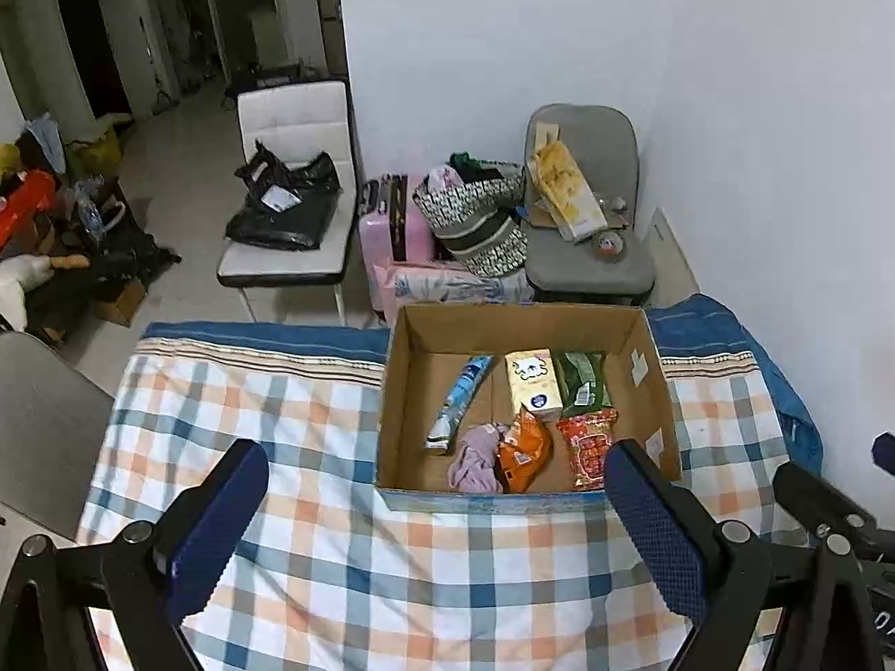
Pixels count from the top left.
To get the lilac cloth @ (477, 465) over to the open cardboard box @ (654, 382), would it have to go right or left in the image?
Right
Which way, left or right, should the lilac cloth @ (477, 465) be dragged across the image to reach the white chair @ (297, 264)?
Left
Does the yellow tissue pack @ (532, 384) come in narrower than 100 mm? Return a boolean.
True
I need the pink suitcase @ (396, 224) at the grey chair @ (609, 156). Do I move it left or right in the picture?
Right
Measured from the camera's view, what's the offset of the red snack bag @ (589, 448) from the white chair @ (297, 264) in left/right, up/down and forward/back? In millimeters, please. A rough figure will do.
Right by 587 mm / down by 318 mm / back by 702 mm
